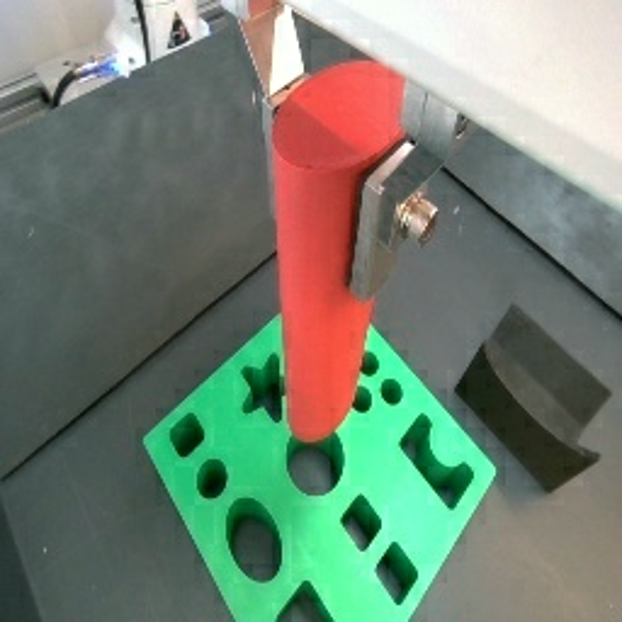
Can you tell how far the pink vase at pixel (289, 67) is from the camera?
I don't see the pink vase anywhere in the frame.
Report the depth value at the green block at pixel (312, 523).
about 32 centimetres
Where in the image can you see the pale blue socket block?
I don't see a pale blue socket block.
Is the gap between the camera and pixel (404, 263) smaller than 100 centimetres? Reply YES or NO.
YES
